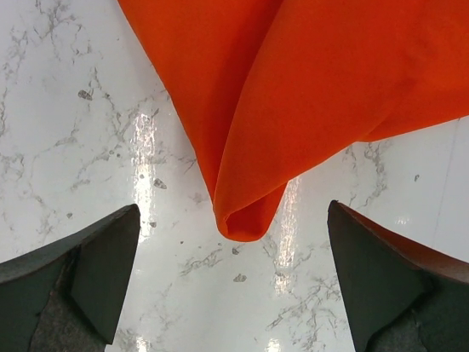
Is the orange cloth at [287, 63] to the gripper's left or to its right?
Right.
Tell me whether the jaws would still fall short of the orange cloth once pushed 18 centimetres along their axis. Answer yes or no.
No.
